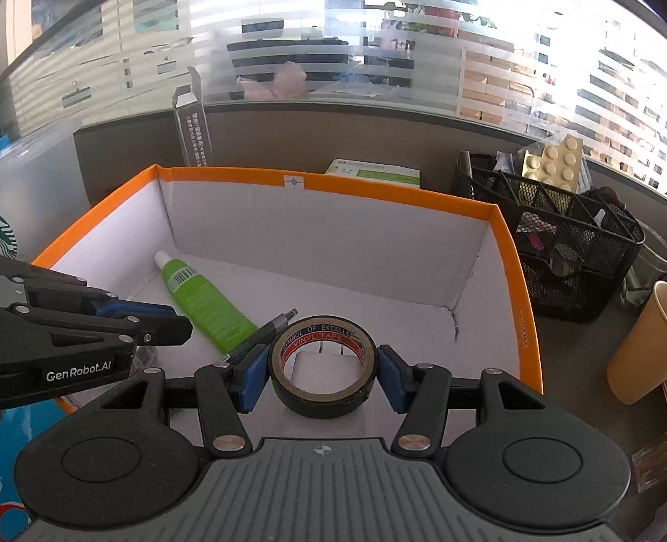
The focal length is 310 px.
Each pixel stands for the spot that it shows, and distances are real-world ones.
The segment joining point (220, 404) and point (148, 90) has a length of 42.8 centimeters.
The segment joining point (76, 326) and point (475, 139) has a length of 34.0 centimeters.
The segment joining point (173, 237) and point (438, 200) has a length of 25.4 centimeters.
In camera coordinates, point (173, 237) has a depth of 29.4 centimeters.
